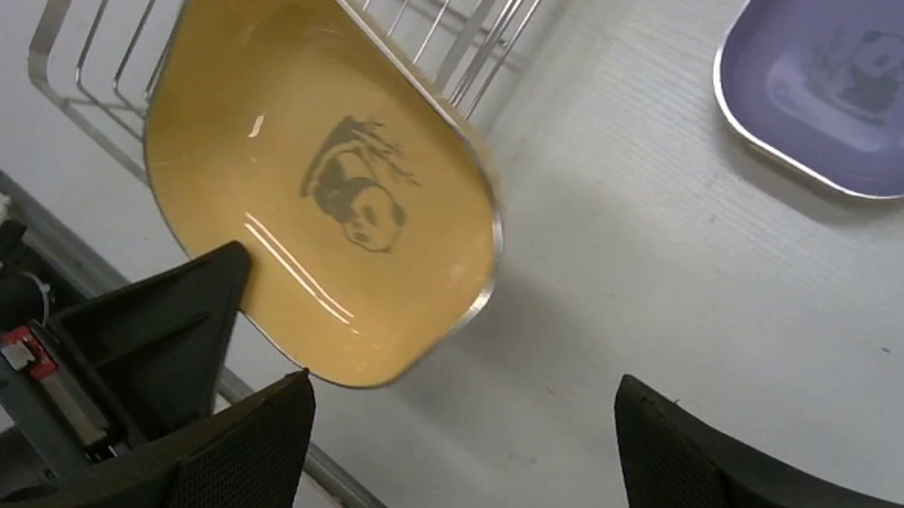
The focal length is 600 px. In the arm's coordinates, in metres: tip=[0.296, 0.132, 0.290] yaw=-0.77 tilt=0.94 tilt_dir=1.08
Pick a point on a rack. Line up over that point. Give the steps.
Rack: pixel (459, 6)
Where the gripper would land: (619, 347)
Offset right in the picture ≈ -0.118 m
Offset up in the picture ≈ 0.251 m
Picture right, in the arm's axes = (cos(yaw), sin(yaw)) = (cos(-0.77), sin(-0.77)) = (0.718, -0.696)
Picture up, in the arm's axes = (-sin(yaw), cos(yaw)) = (0.696, 0.718)
Move = offset right * picture right + offset up * picture up = -0.118 * (0.718, -0.696) + 0.251 * (0.696, 0.718) = (0.090, 0.262) m
Goal = tip + move = (0.296, 0.132) + (0.090, 0.262) = (0.386, 0.394) m
Distance to move = sqrt(0.090^2 + 0.262^2) = 0.277 m
Lined up already (within 0.02 m)? 0.277 >= 0.02, so no
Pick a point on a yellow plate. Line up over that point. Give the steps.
Yellow plate: pixel (299, 144)
Where the gripper would land: (619, 347)
Offset right in the picture ≈ -0.107 m
Offset up in the picture ≈ 0.091 m
Picture right, in the arm's axes = (cos(yaw), sin(yaw)) = (cos(-0.77), sin(-0.77)) = (0.718, -0.696)
Picture up, in the arm's axes = (-sin(yaw), cos(yaw)) = (0.696, 0.718)
Move = offset right * picture right + offset up * picture up = -0.107 * (0.718, -0.696) + 0.091 * (0.696, 0.718) = (-0.013, 0.140) m
Goal = tip + move = (0.296, 0.132) + (-0.013, 0.140) = (0.283, 0.272) m
Distance to move = sqrt((-0.013)^2 + 0.140^2) = 0.141 m
Lined up already (within 0.02 m)? 0.141 >= 0.02, so no
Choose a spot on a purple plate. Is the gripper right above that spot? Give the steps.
Purple plate: pixel (845, 66)
Where the gripper would land: (619, 347)
Offset right in the picture ≈ 0.133 m
Offset up in the picture ≈ 0.169 m
Picture right, in the arm's axes = (cos(yaw), sin(yaw)) = (cos(-0.77), sin(-0.77)) = (0.718, -0.696)
Picture up, in the arm's axes = (-sin(yaw), cos(yaw)) = (0.696, 0.718)
Move = offset right * picture right + offset up * picture up = 0.133 * (0.718, -0.696) + 0.169 * (0.696, 0.718) = (0.213, 0.029) m
Goal = tip + move = (0.296, 0.132) + (0.213, 0.029) = (0.509, 0.161) m
Distance to move = sqrt(0.213^2 + 0.029^2) = 0.215 m
Lined up (within 0.02 m)? 0.215 >= 0.02, so no
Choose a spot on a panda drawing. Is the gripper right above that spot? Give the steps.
Panda drawing: pixel (343, 182)
Where the gripper would land: (619, 347)
Offset right in the picture ≈ -0.089 m
Offset up in the picture ≈ 0.075 m
Picture right, in the arm's axes = (cos(yaw), sin(yaw)) = (cos(-0.77), sin(-0.77)) = (0.718, -0.696)
Picture up, in the arm's axes = (-sin(yaw), cos(yaw)) = (0.696, 0.718)
Move = offset right * picture right + offset up * picture up = -0.089 * (0.718, -0.696) + 0.075 * (0.696, 0.718) = (-0.012, 0.116) m
Goal = tip + move = (0.296, 0.132) + (-0.012, 0.116) = (0.284, 0.248) m
Distance to move = sqrt((-0.012)^2 + 0.116^2) = 0.117 m
Lined up (within 0.02 m)? 0.117 >= 0.02, so no
